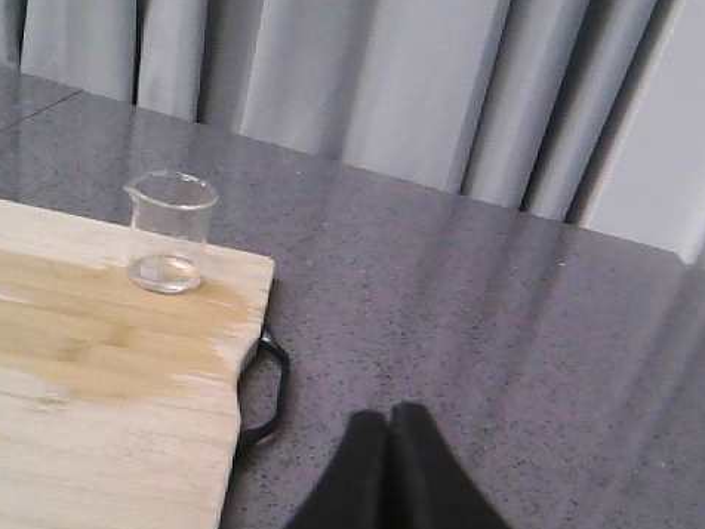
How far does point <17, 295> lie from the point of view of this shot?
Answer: 414 mm.
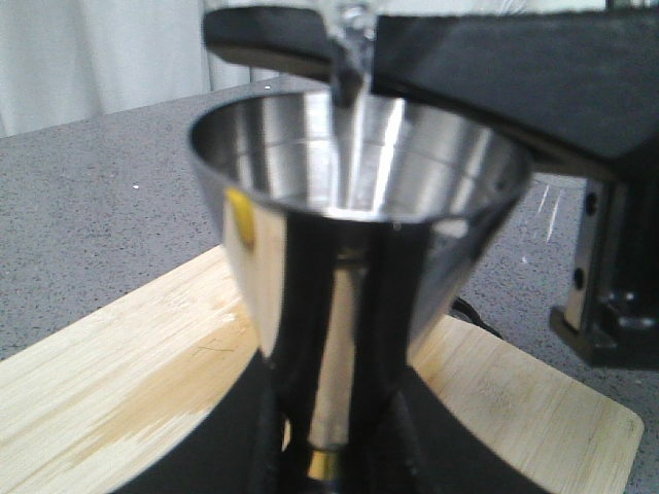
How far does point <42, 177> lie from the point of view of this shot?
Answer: 461 mm.
